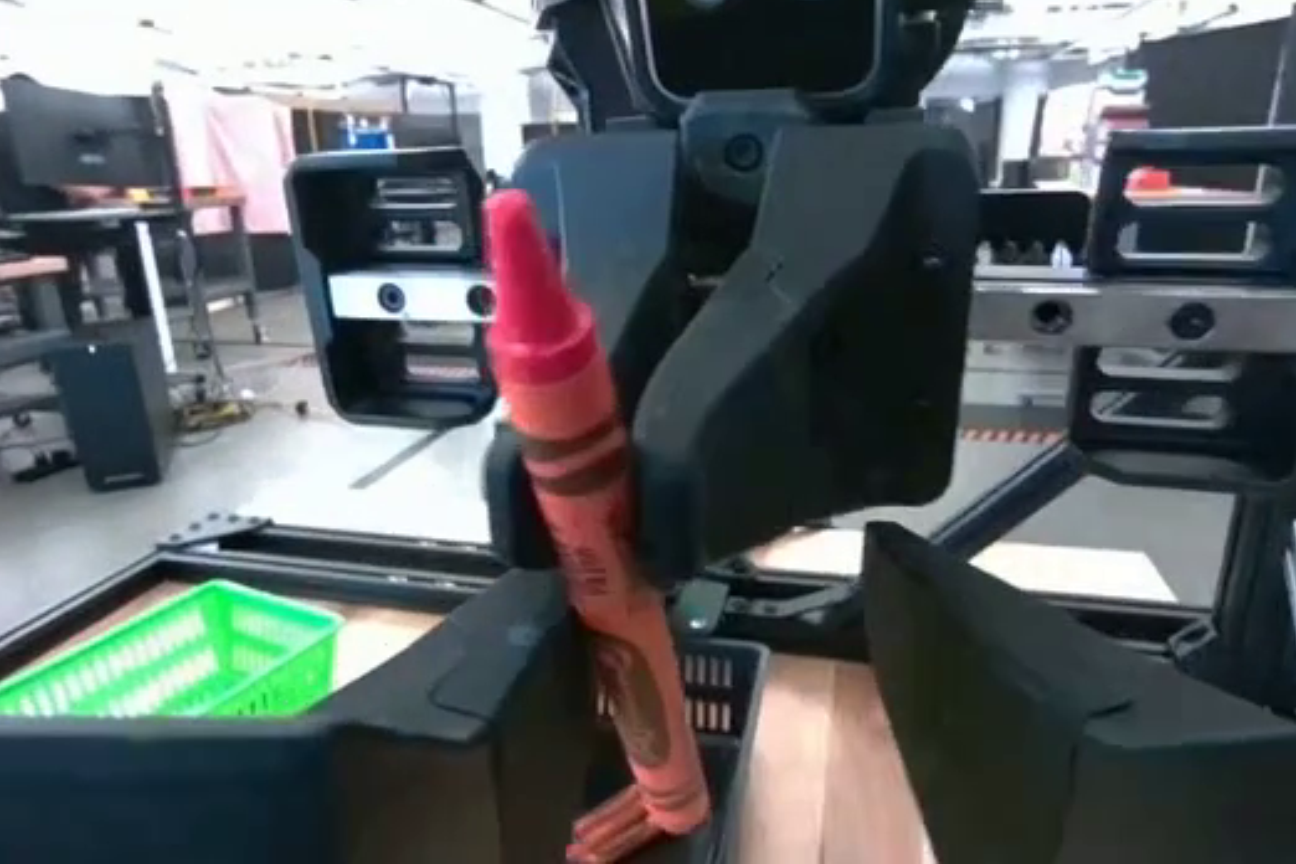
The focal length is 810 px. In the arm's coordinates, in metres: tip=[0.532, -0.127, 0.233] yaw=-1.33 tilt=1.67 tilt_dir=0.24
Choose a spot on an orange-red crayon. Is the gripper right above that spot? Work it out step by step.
Orange-red crayon: pixel (547, 358)
Where the gripper would land: (745, 564)
Gap right in the picture ≈ -0.019 m
Gap up in the picture ≈ -0.043 m (measured parallel to the ground, though from here the point appears above the landing spot)
Picture right, in the arm's axes = (cos(yaw), sin(yaw)) = (cos(-1.33), sin(-1.33)) = (0.238, -0.971)
Picture up, in the arm's axes = (-sin(yaw), cos(yaw)) = (0.971, 0.238)
Move = gap right × picture right + gap up × picture up = -0.019 × (0.238, -0.971) + (-0.043) × (0.971, 0.238) = (-0.046, 0.008) m
Target = tip + move = (0.532, -0.127) + (-0.046, 0.008) = (0.486, -0.119) m
Length of the move = √((-0.046)² + 0.008²) = 0.047 m
Lined up (within 0.02 m)? 0.047 ≥ 0.02, so no
